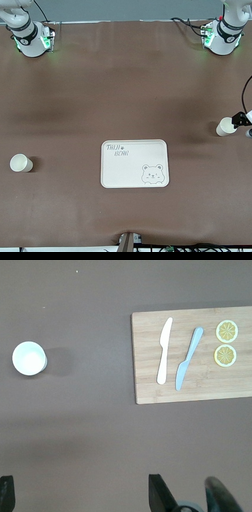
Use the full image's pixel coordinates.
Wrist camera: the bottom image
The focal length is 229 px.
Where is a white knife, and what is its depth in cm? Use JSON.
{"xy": [164, 350], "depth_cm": 58.7}
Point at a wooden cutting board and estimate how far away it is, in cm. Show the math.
Pixel: (195, 356)
Edges: (194, 309), (199, 400)
Size in the image = √((199 − 194)² + (400 − 309)²) = 91 px
Actual size ≈ 23.4 cm
Distance from the camera = focal length × actual size / size in the image = 229 × 23.4 / 91 = 58.9 cm
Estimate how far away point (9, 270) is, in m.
0.585
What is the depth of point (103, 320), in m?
0.595
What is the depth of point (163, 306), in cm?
59.4
